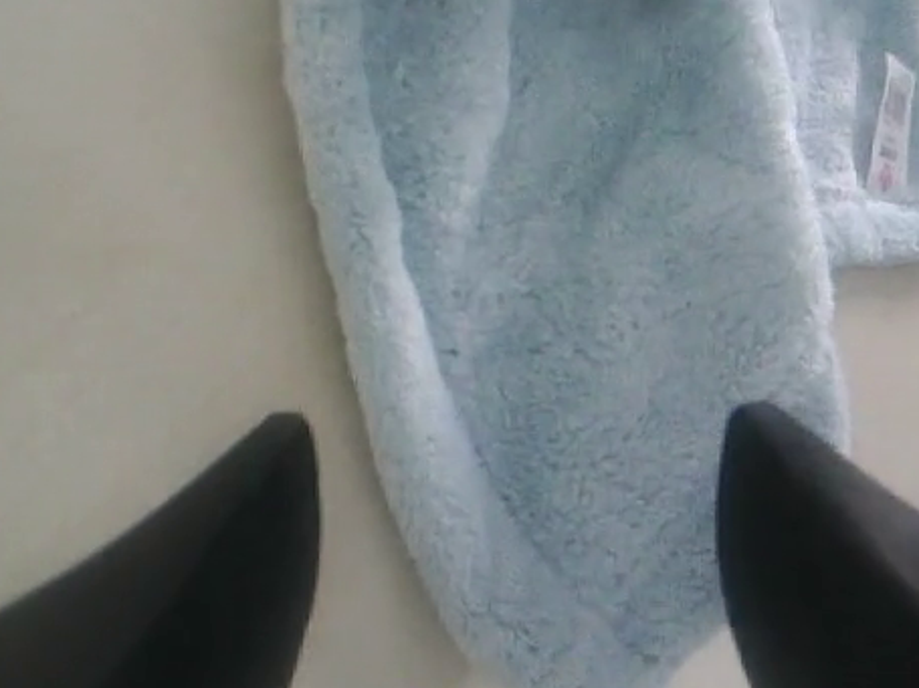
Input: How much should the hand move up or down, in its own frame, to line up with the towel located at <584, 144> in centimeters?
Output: 1.8 cm up.
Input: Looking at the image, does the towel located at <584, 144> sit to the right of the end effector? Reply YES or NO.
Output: YES.
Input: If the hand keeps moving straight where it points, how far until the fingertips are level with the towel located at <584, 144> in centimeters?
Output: 11.9 cm ahead.
